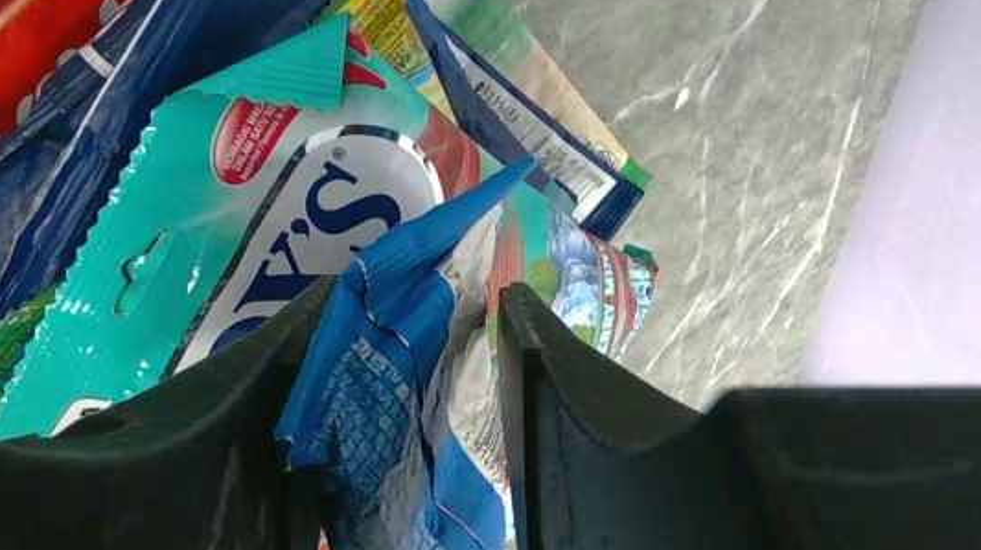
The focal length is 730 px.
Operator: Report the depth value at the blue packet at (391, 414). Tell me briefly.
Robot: Roughly 11.0 centimetres.
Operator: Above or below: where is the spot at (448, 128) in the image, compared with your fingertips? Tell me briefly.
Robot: The spot at (448, 128) appears above the fingertips in the image.
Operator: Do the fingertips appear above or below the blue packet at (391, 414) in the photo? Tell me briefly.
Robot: The fingertips appear above the blue packet at (391, 414) in the photo.
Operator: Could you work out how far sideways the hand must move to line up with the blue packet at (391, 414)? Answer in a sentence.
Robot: I'd say 0.6 centimetres to the left.
